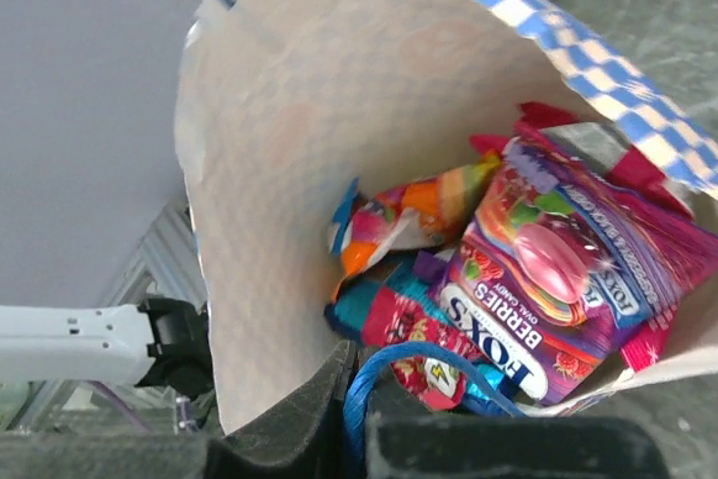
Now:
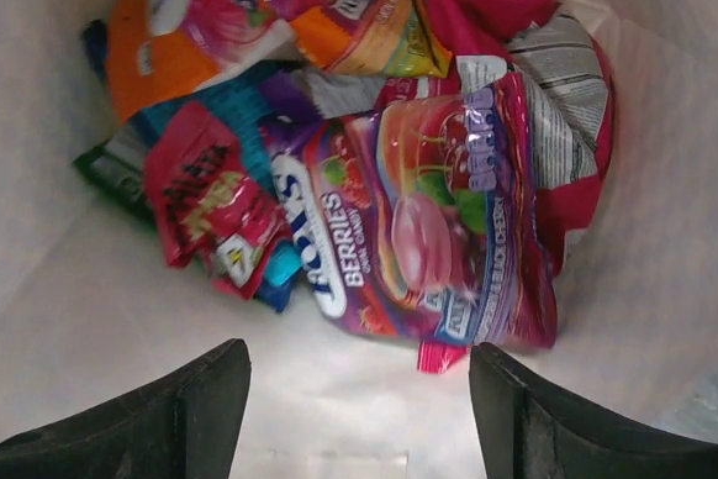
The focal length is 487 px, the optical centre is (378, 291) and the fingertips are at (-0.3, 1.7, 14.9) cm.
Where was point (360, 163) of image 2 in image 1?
[480, 248]
